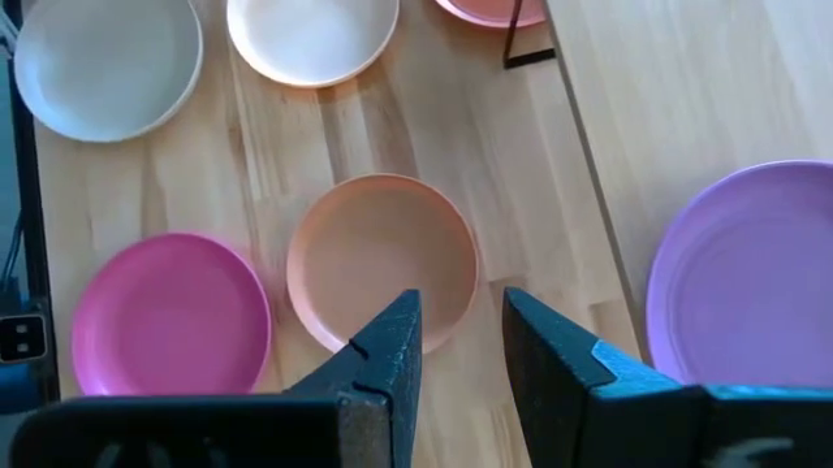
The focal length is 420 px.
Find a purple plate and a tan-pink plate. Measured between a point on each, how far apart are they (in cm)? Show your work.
Purple plate: at (747, 272), depth ≈ 27.2 cm
Tan-pink plate: at (379, 258), depth ≈ 43.0 cm
Difference across the image ≈ 25.6 cm
Depth difference = 43.0 - 27.2 = 15.8 cm
Distance = √(difference across the image² + depth difference²) = √(25.6² + 15.8²) = 30.1 cm
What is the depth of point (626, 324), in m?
0.415
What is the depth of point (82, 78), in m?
0.465
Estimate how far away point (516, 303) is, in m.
0.095
